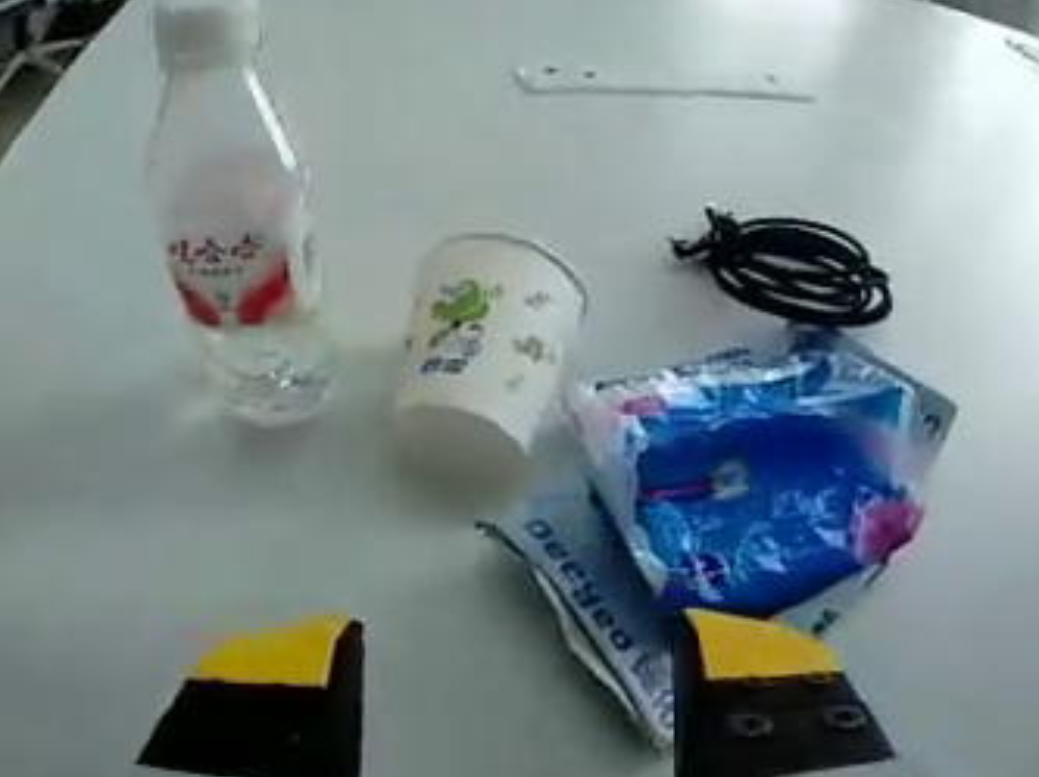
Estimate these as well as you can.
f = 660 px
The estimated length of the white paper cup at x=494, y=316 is 3.8 inches.
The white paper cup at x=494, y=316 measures 2.4 inches across.
